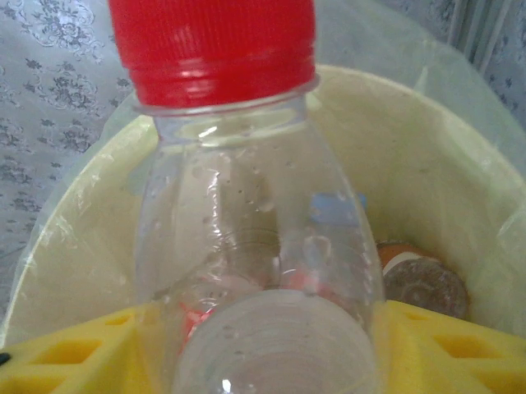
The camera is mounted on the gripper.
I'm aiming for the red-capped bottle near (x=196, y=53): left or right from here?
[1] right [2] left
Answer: 2
